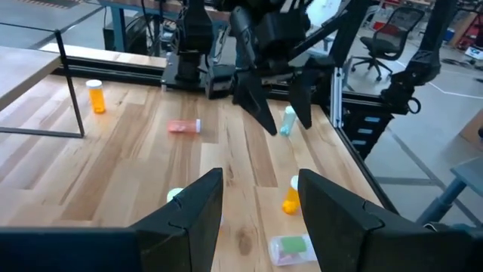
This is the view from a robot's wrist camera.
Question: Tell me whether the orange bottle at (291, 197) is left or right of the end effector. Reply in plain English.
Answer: right

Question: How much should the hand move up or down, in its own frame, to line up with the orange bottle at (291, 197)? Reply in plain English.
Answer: Approximately 15.4 centimeters down.

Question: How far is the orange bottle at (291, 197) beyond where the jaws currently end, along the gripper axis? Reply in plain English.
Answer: About 21.9 centimeters, forward only.

